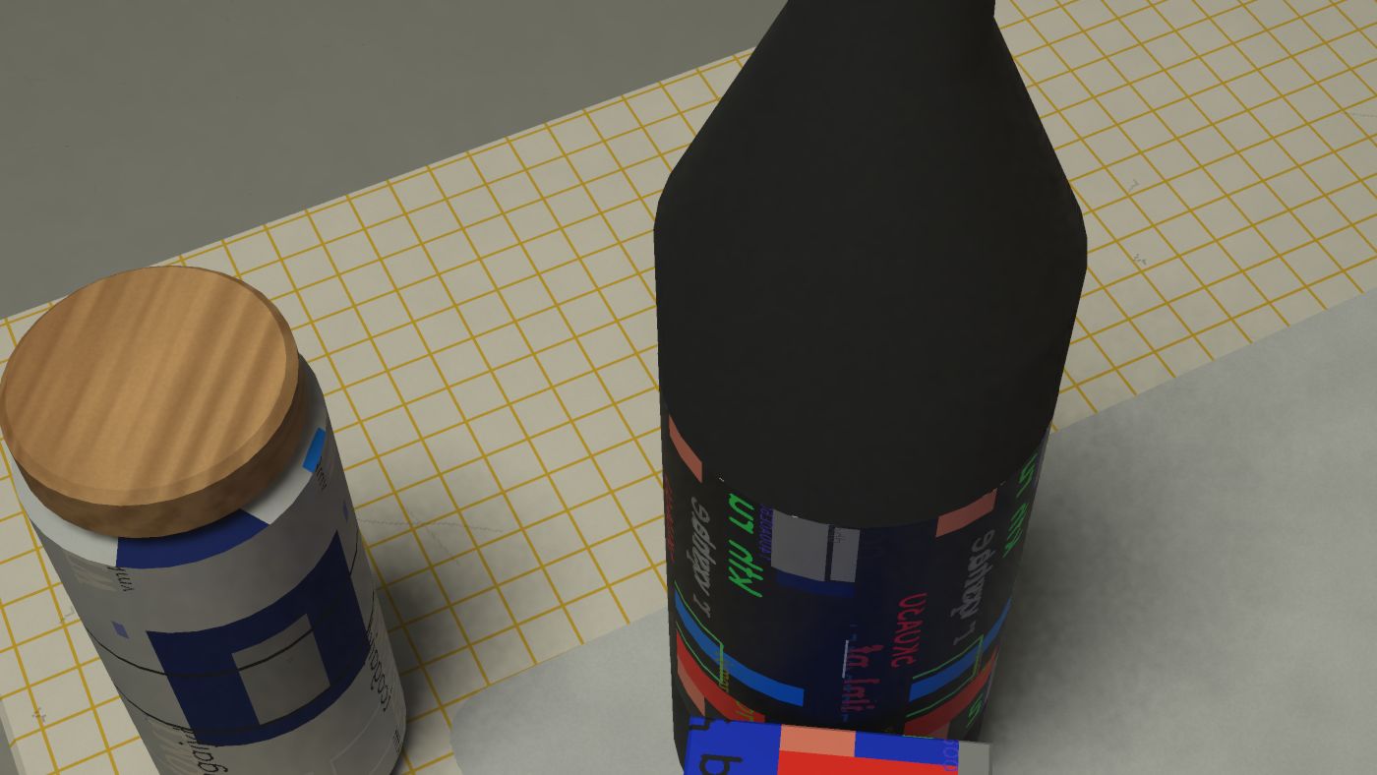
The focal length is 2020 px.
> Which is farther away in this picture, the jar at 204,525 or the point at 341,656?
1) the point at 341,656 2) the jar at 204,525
1) the point at 341,656
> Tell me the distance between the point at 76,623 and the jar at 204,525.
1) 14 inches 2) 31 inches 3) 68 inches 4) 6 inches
4) 6 inches
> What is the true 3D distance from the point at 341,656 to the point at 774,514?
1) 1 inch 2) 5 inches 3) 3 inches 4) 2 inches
2) 5 inches
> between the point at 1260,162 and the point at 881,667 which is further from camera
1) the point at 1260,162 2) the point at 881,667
1) the point at 1260,162
